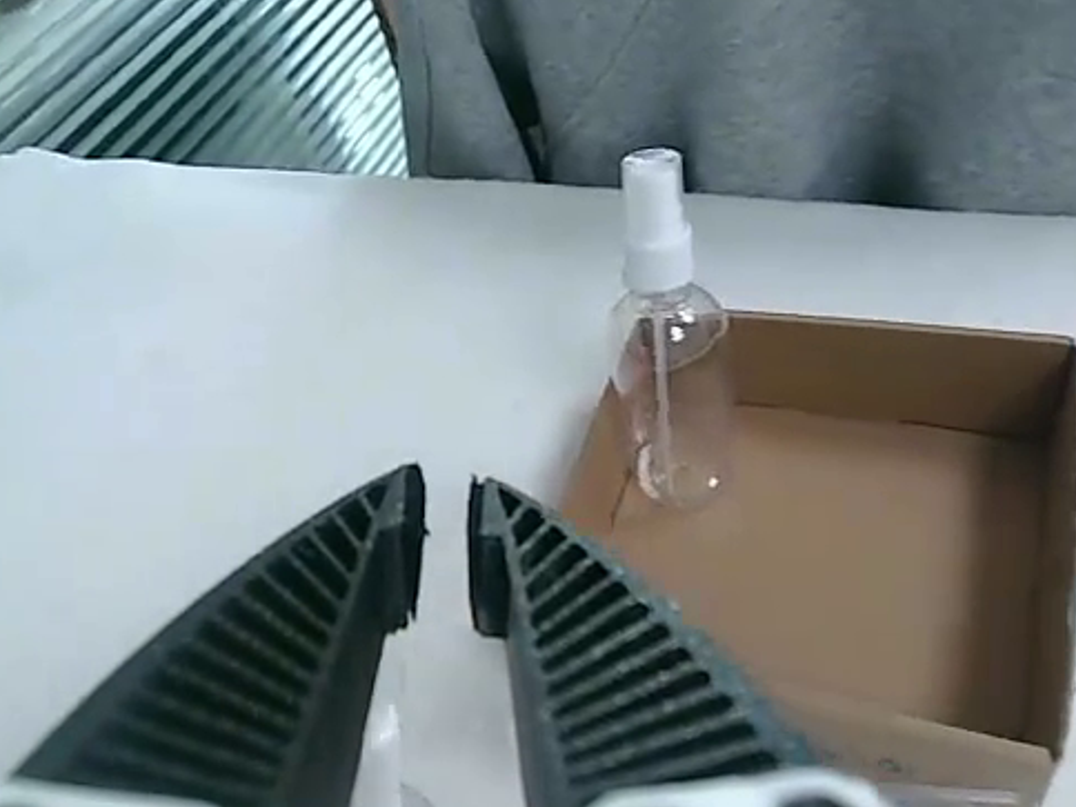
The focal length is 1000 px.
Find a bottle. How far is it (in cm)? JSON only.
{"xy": [670, 325], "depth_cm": 36.7}
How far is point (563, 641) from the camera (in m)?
0.10
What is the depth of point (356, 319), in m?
0.57
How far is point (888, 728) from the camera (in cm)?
30.4
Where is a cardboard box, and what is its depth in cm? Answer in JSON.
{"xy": [881, 563], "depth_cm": 39.2}
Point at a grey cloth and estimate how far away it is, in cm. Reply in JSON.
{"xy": [930, 25], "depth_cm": 46.4}
